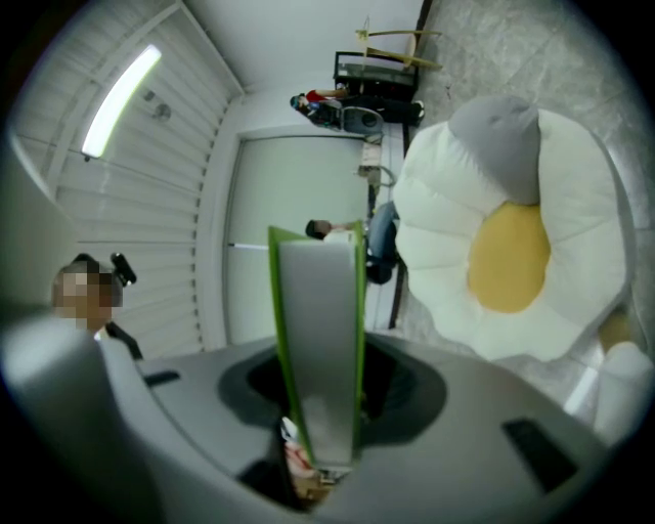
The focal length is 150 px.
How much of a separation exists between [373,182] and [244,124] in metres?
2.025

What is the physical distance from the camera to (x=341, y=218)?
180.1 centimetres

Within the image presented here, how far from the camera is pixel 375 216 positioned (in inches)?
47.82

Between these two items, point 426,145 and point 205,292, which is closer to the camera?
point 426,145

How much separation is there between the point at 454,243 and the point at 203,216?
253.9 cm

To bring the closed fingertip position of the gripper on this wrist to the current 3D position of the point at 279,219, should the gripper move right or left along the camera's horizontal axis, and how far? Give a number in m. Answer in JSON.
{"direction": "left", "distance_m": 0.644}

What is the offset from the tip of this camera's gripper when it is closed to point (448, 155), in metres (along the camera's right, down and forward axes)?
(0.325, -0.333, 0.205)

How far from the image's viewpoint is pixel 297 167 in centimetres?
182.1

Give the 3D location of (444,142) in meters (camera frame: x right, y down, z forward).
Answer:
(0.306, -0.311, 0.302)

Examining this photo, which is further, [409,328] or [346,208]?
[346,208]

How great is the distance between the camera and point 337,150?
1.775 metres

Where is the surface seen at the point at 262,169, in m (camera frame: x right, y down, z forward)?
(-0.953, -1.224, 1.857)

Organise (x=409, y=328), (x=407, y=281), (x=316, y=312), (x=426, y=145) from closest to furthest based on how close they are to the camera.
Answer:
(x=316, y=312) → (x=426, y=145) → (x=409, y=328) → (x=407, y=281)

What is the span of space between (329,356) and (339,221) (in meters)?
1.799

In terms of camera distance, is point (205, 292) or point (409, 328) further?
point (205, 292)

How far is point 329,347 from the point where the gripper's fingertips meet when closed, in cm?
3.4

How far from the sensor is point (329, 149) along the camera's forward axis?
70.16 inches

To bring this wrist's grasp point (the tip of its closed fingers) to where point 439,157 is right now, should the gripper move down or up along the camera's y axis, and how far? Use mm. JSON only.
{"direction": "up", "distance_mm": 336}

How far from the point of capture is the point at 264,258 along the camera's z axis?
6.207ft

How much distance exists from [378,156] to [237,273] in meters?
2.357

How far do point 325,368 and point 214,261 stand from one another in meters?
2.305

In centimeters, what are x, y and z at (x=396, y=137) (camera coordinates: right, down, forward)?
(78.2, -144.6, 149.5)

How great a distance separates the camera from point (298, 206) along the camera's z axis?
72.32 inches

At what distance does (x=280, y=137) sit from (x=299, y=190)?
3.051ft

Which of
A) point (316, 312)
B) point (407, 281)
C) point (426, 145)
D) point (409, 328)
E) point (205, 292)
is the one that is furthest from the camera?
point (205, 292)

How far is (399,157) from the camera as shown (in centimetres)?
151.3

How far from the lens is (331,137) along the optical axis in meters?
1.771
